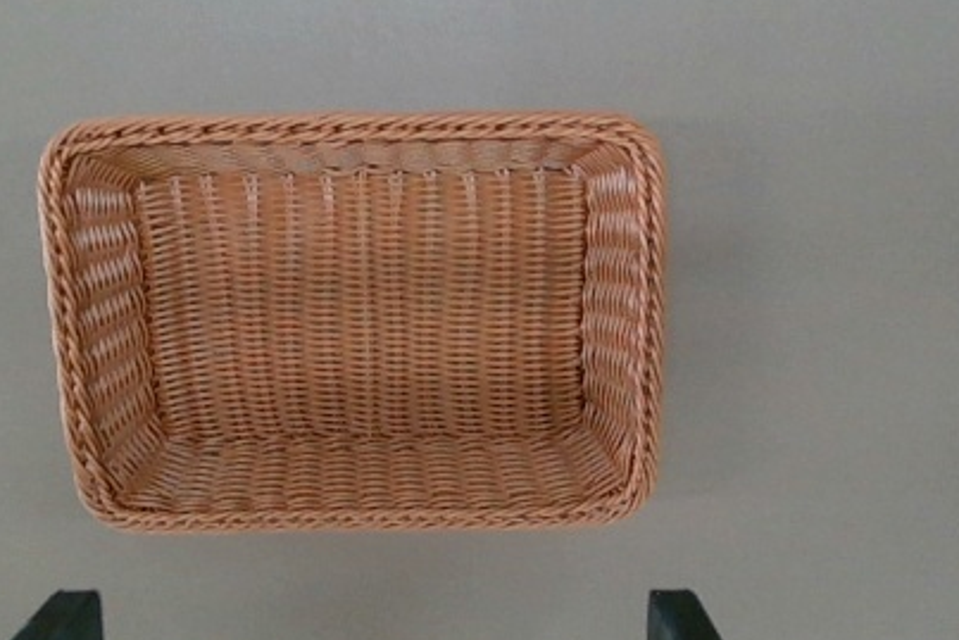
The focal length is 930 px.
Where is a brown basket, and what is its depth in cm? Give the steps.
Position in the image: (329, 322)
Edges: (54, 324), (661, 319)
Size in the image = √((661 - 54)² + (324 - 319)²) = 607 px
Real size ≈ 34.2 cm
Depth = focal length · real size / size in the image = 930 · 34.2 / 607 = 52.4 cm
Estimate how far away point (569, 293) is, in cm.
57.8
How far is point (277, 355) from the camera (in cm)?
58.4
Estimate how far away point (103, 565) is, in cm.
61.5
